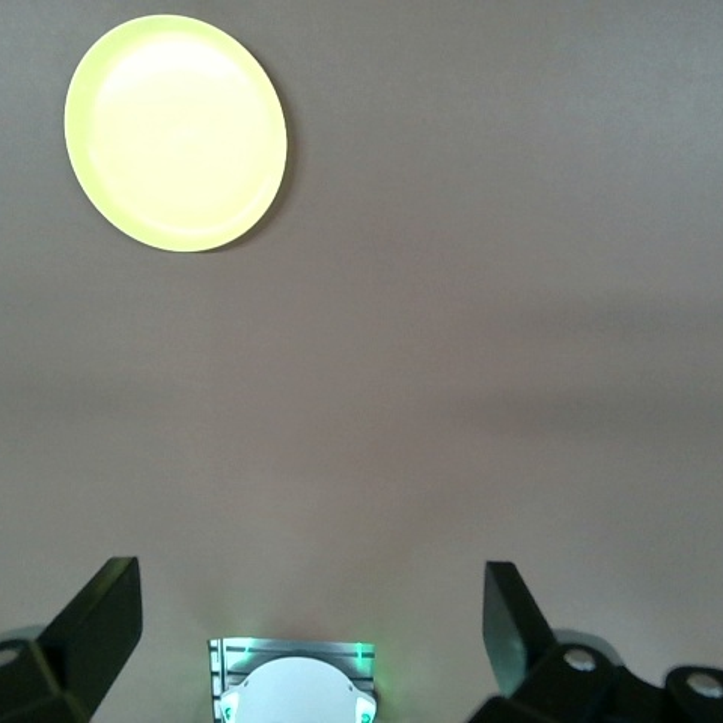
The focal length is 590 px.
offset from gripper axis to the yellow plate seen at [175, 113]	Left: 14.0 cm and up: 23.2 cm
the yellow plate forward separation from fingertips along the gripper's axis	35.8 cm
